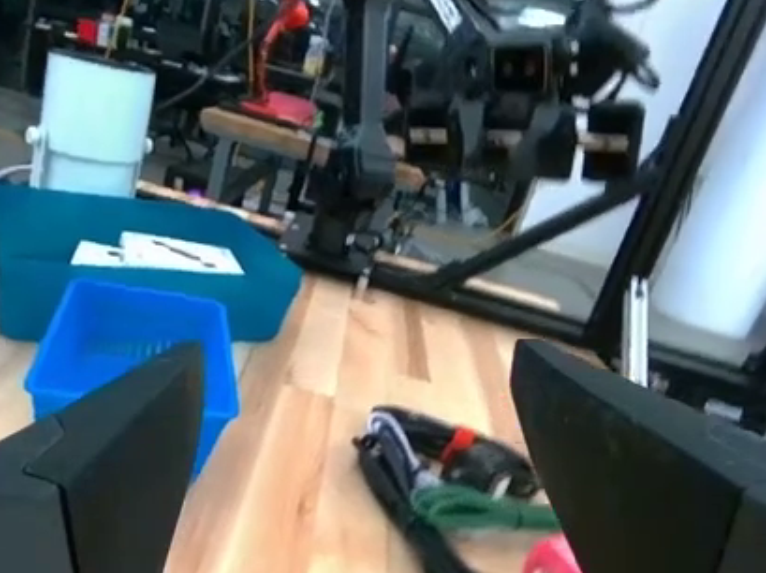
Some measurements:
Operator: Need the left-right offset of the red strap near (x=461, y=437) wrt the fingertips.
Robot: 0.100 m to the right
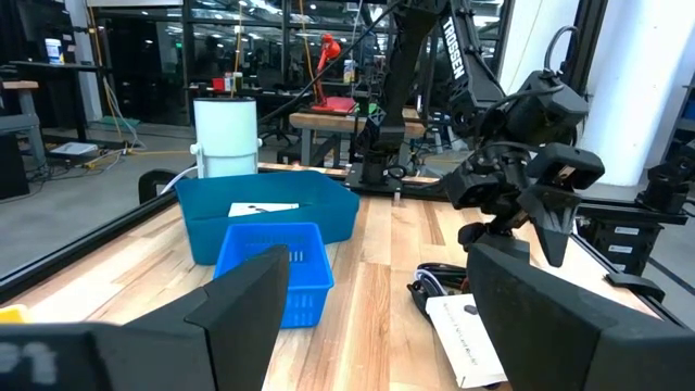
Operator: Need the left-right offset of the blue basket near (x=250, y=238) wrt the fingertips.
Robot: 0.140 m to the left
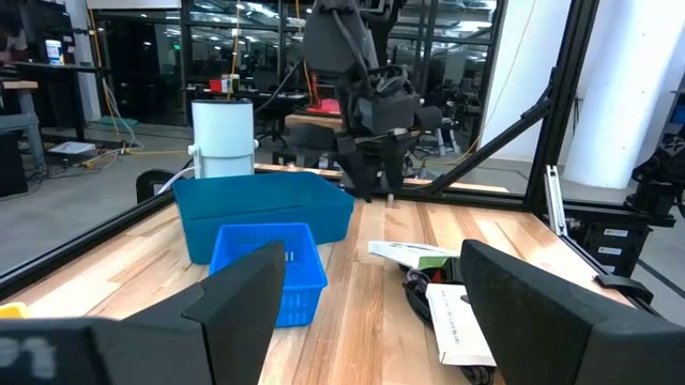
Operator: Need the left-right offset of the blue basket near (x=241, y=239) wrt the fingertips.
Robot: 0.146 m to the left
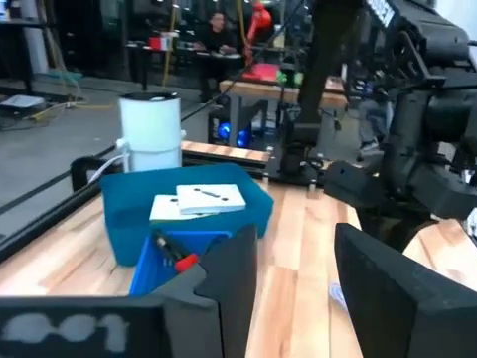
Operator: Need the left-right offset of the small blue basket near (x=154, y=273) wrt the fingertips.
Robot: 0.164 m to the left
